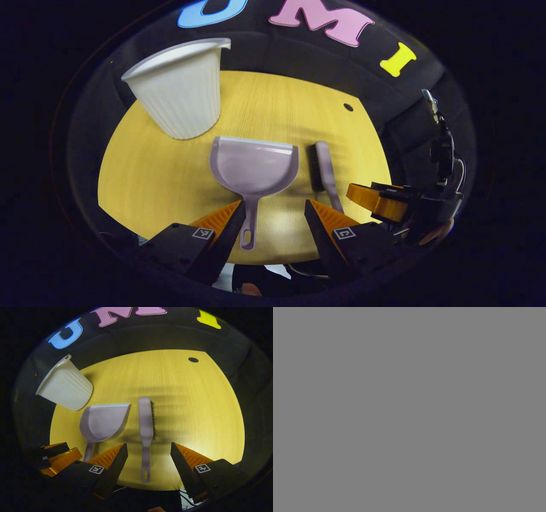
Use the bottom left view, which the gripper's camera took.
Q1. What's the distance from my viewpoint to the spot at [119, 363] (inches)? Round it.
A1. Roughly 17 in

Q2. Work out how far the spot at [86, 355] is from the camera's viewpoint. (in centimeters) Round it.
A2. Roughly 42 cm

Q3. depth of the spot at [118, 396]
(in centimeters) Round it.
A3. Roughly 34 cm

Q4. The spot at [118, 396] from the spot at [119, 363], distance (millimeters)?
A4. Roughly 253 mm

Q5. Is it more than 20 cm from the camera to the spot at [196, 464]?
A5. No

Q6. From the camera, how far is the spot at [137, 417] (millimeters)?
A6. Roughly 280 mm

